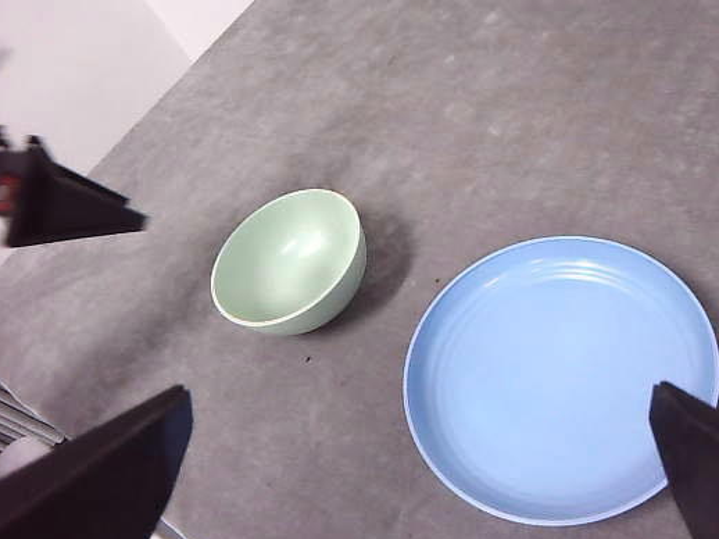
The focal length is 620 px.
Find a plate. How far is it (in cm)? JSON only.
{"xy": [562, 375], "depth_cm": 41.6}
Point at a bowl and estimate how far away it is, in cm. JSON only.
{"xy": [288, 263], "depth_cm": 57.8}
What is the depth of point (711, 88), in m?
0.52
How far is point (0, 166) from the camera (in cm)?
39.4
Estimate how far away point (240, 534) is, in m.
0.44
